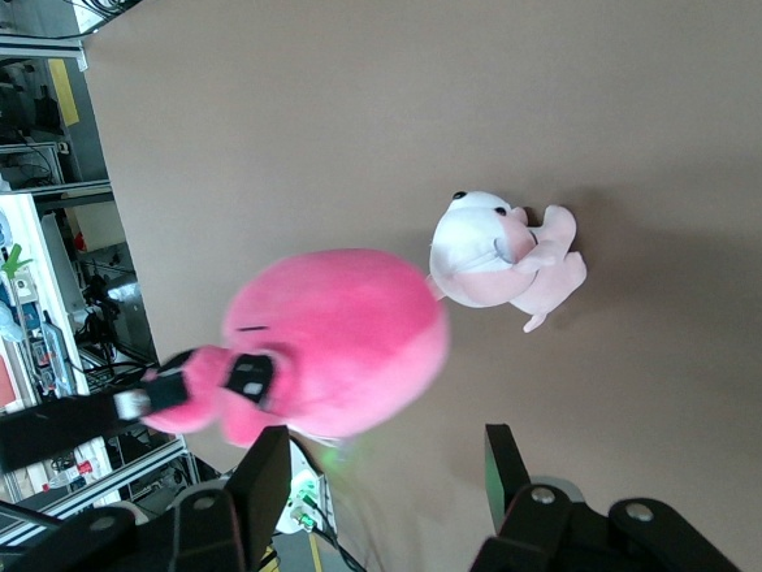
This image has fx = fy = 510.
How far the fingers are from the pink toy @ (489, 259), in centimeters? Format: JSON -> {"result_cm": 30.2}
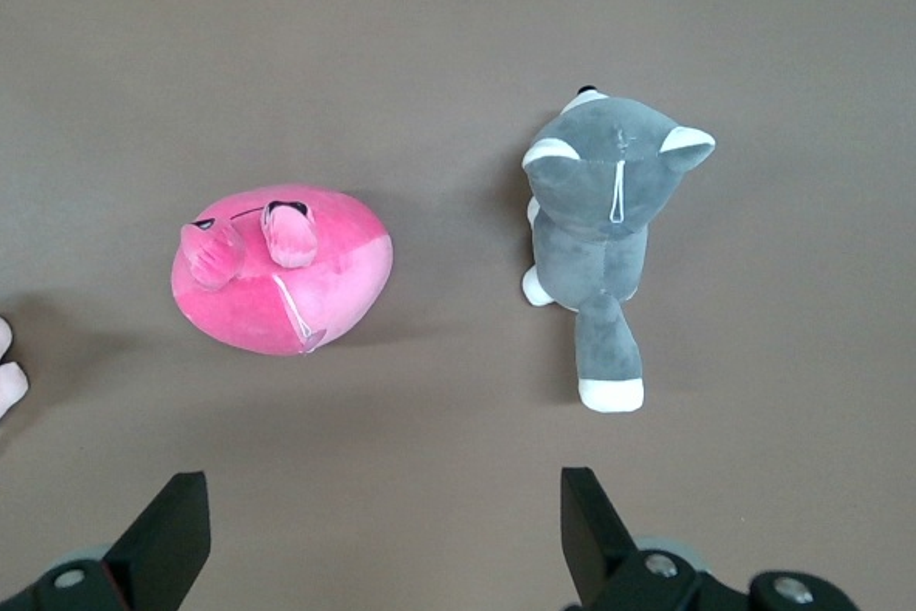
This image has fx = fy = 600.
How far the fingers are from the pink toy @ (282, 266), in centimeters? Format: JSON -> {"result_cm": 30.3}
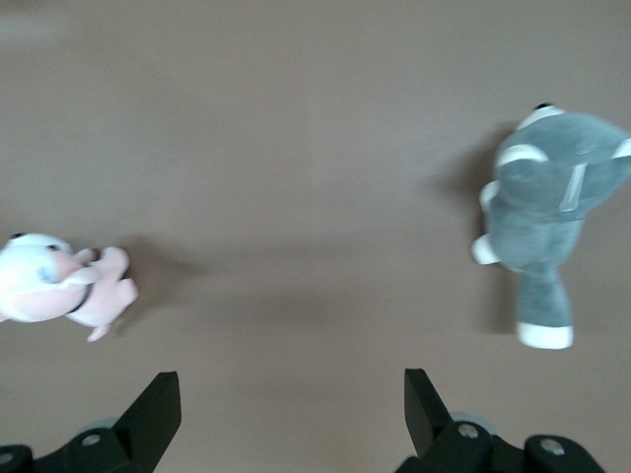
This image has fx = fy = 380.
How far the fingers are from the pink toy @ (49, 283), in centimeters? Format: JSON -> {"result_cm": 43.2}
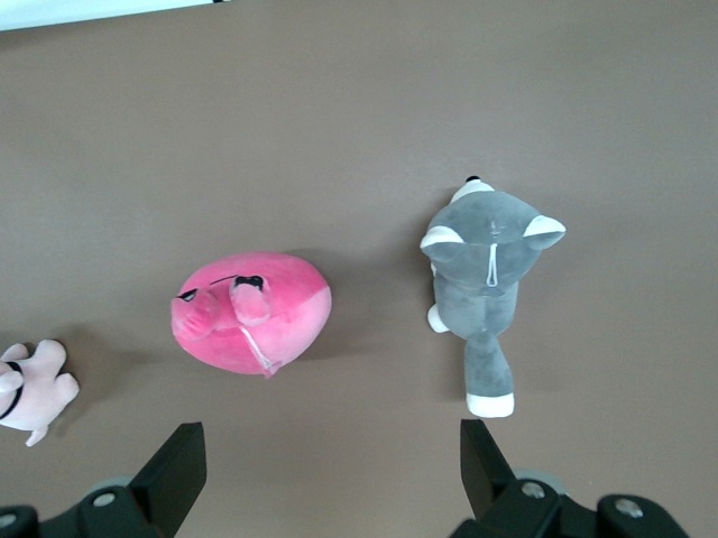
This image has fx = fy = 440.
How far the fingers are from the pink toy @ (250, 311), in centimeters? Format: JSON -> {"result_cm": 26.6}
